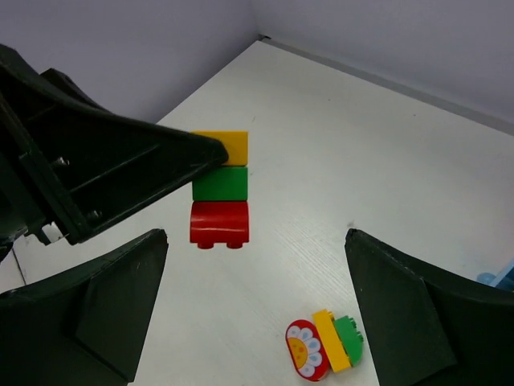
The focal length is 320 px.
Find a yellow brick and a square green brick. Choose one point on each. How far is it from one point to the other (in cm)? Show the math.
Yellow brick: at (338, 358), depth ~ 33.5 cm
Square green brick: at (226, 184), depth ~ 17.6 cm
Gap in the image plane ~ 21.0 cm
Depth gap = 33.5 - 17.6 = 15.9 cm
Distance = sqrt(gap in the image plane**2 + depth gap**2) = sqrt(21.0**2 + 15.9**2) = 26.3 cm
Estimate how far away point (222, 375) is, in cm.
38.7
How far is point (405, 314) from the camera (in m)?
0.088
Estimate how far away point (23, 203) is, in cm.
14.6
